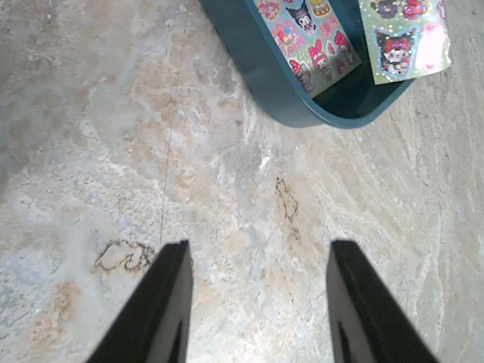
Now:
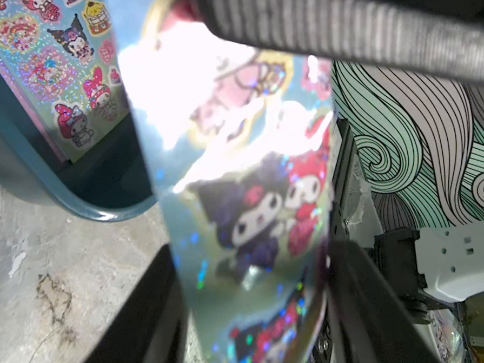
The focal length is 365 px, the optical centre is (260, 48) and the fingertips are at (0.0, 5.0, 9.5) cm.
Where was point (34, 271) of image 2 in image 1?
[274, 173]
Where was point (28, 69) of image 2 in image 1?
[274, 32]
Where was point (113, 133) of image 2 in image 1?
[331, 89]
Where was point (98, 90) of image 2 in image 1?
[318, 56]
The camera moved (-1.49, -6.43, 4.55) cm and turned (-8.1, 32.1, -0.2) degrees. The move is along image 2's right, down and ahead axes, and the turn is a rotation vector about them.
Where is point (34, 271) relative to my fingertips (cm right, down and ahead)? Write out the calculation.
Same point in image 1: (274, 173)
Lens distortion: small
With the camera's turn undone = (274, 173) rotated by (8.1, -32.1, 0.2) degrees = (53, 130)
Disparity in y = 130 - 271 = -141 px
Pixels from centre = 130 - 48 = 82 px
Depth = (focal length * move down - pixels from centre * move ahead) / disparity = (365 * (-6.43) - 82 * 4.55) / (-141) = (-2346.95 - 373.1) / (-141) = -2720.05 / (-141) = 19.3 cm
Right of the camera ≈ -12.0 cm
Down from the camera ≈ 11.1 cm
From the fingertips = (right, down, depth) - fingertips = (-12.0, 11.1, 19.3) - (0.0, 5.0, 9.5) = (-12.0, 6.1, 9.8) cm
Between the fingers? no
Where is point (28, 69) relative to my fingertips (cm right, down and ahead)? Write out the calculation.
Same point in image 1: (274, 32)
Lens distortion: small
With the camera's turn undone = (274, 32) rotated by (8.1, -32.1, 0.2) degrees = (48, -29)
Disparity in y = -29 - 69 = -98 px
Pixels from centre = -29 - 48 = -77 px
Depth = (focal length * move down - pixels from centre * move ahead) / disparity = (365 * (-6.43) - (-77) * 4.55) / (-98) = (-2346.95 - (-350.35)) / (-98) = -1996.6 / (-98) = 20.4 cm
Right of the camera = (x - centre x) * depth / focal length = (28 - 260) * 20.4 / 365 = -13.0 cm
Down from the camera = (y - centre y) * depth / focal length = (69 - 48) * 20.4 / 365 = 1.2 cm
From the fingertips = (right, down, depth) - fingertips = (-13.0, 1.2, 20.4) - (0.0, 5.0, 9.5) = (-13.0, -3.8, 10.9) cm
Between the fingers? no
